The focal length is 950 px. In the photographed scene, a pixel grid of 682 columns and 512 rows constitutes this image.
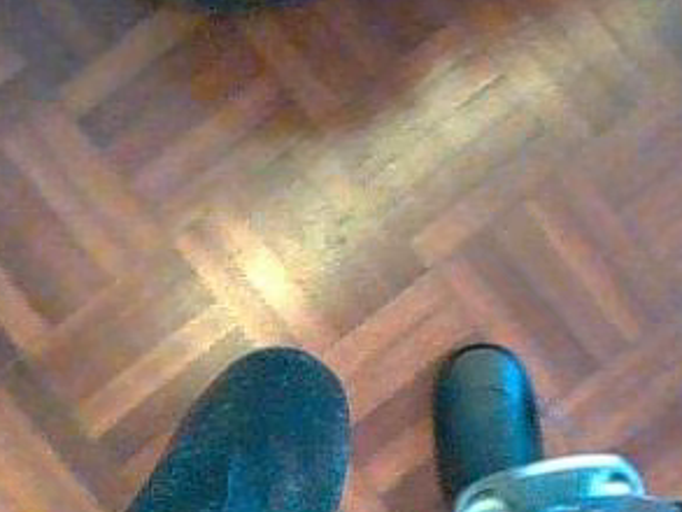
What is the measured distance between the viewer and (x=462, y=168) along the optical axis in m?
0.66

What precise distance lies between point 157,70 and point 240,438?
25.05 inches

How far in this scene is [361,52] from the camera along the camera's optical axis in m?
0.67

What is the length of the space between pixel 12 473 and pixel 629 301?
0.43m

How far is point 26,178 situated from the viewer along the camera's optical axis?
692 millimetres

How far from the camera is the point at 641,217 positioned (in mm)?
638

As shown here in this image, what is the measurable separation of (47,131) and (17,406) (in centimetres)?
18.8

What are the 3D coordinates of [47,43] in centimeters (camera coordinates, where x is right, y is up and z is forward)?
(-19.5, 14.2, 70.2)

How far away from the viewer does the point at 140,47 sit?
69.2 cm

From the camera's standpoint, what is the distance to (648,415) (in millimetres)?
620

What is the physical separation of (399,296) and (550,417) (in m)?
0.13

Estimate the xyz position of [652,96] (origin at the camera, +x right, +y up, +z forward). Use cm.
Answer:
(21.6, 11.1, 64.7)

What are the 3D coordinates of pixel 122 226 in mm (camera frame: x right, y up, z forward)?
(-146, 17, 682)

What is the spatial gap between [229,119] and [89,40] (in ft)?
0.36

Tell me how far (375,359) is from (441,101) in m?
0.18

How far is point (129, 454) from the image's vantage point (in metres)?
0.66

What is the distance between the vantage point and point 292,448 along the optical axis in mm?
82

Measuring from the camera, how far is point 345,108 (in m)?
0.67
